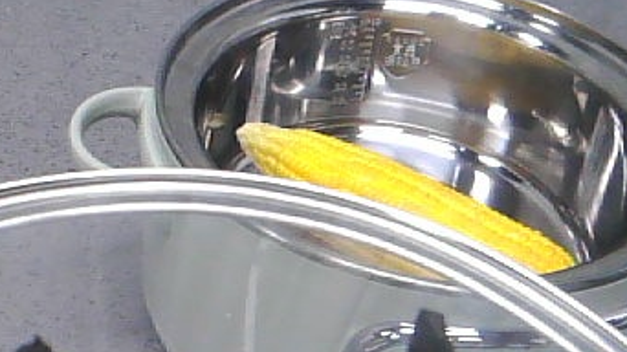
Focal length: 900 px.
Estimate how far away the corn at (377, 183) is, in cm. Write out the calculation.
Real span ≈ 16.7 cm
Endpoints: (236, 132), (567, 252)
Span in pixels = √((567 - 236)² + (252 - 132)²) = 352 px
Depth = focal length × real span / span in pixels = 900 × 16.7 / 352 = 42.7 cm
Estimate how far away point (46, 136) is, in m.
0.572
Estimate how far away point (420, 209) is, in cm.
39.5
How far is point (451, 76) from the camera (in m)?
0.483
